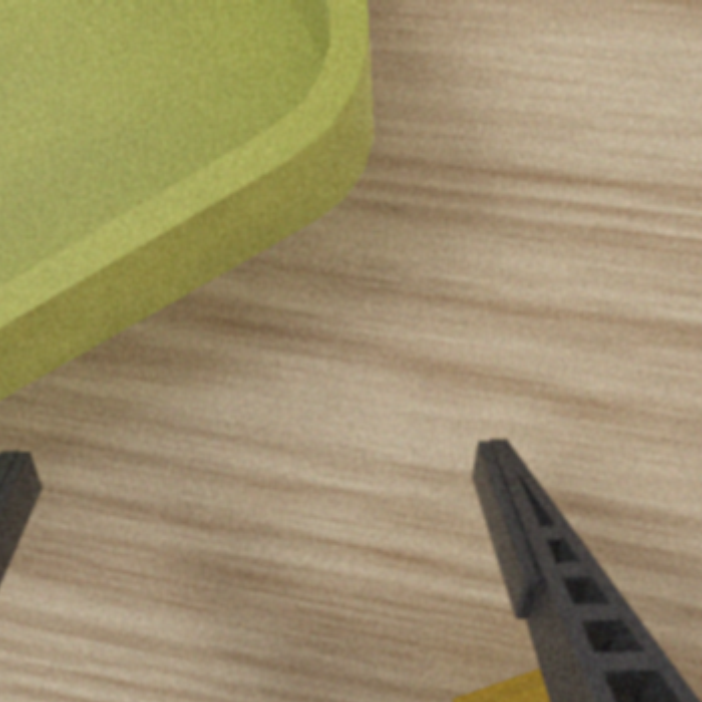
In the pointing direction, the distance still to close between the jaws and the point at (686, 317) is 3.1 cm.
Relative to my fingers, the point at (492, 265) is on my right.
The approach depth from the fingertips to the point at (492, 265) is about 4.2 cm.
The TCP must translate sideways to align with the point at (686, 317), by 9.4 cm right.
